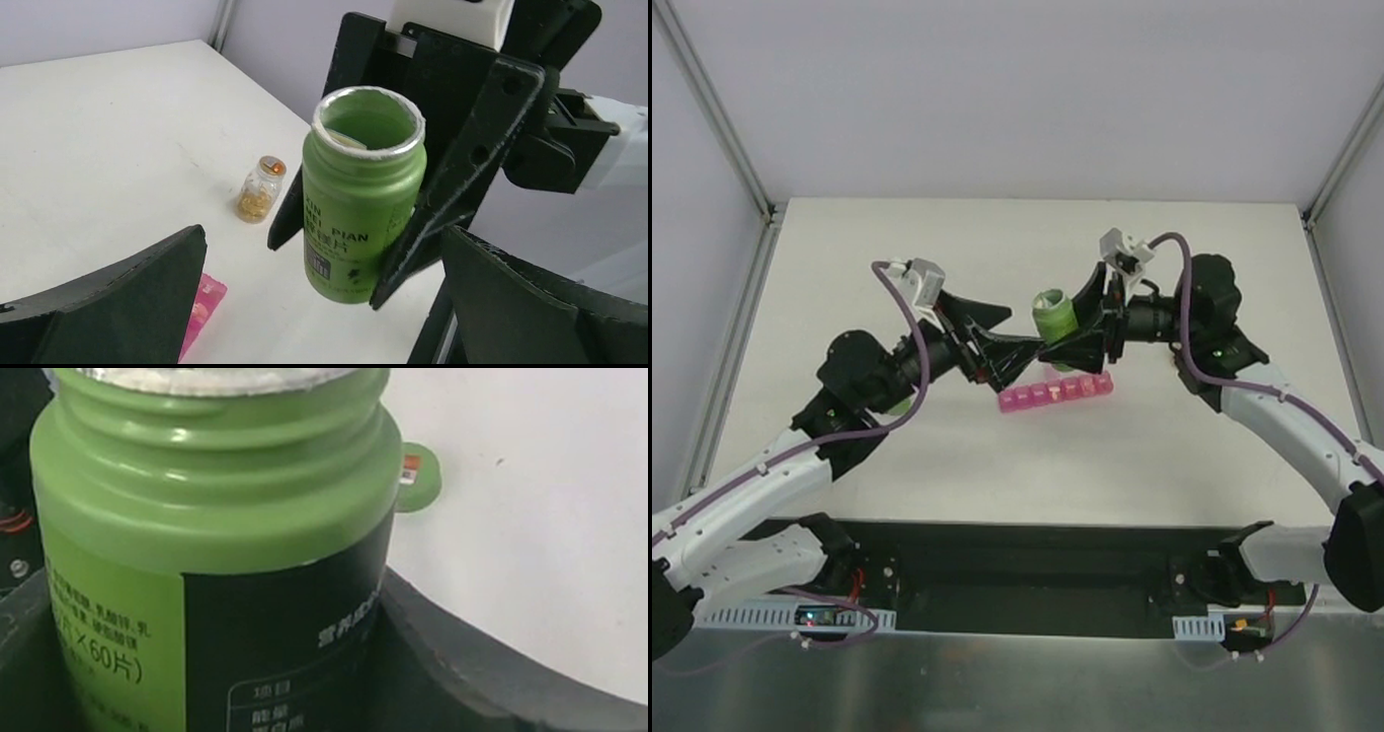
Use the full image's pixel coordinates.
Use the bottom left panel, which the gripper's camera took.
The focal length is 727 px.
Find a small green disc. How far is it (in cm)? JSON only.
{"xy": [418, 474], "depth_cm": 48.9}
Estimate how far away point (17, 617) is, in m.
0.103
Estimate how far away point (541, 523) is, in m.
0.459
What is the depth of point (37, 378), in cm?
51.5
